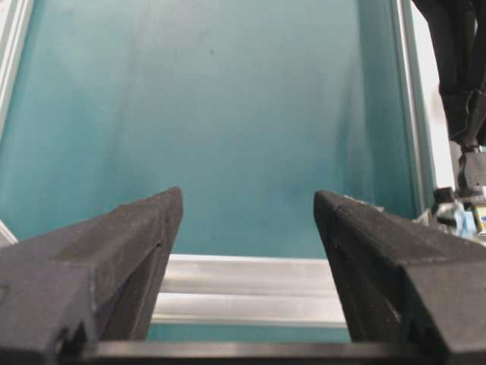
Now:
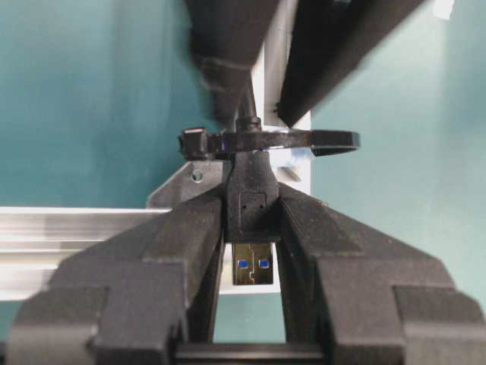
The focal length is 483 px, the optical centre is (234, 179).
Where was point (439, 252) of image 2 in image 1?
out of view
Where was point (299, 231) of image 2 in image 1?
on the gripper
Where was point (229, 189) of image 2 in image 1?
moved
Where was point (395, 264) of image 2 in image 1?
on the gripper
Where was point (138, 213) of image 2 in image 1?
hidden
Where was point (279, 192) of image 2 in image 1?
moved
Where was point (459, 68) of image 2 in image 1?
out of view
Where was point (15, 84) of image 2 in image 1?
[281, 184]
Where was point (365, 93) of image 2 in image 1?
out of view
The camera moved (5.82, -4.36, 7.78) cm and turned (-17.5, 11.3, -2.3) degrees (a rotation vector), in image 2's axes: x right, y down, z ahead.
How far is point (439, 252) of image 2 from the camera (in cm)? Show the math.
Match in image 1: out of view, so can't triangulate
Depth by eye ≈ 22.5 cm
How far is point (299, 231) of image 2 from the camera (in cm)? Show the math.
Match in image 1: it moves with the camera, so can't triangulate
Depth by eye ≈ 10.1 cm
